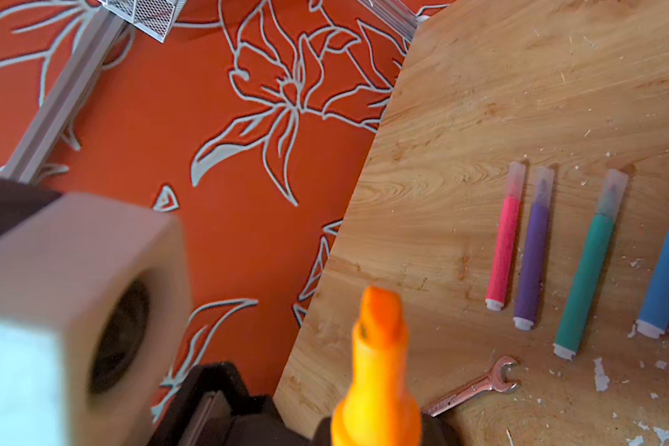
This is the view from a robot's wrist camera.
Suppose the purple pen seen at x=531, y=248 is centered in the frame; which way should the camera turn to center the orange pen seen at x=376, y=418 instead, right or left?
left
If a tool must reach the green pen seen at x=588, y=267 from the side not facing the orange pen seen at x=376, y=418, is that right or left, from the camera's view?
right
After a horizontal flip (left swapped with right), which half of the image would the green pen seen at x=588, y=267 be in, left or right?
left
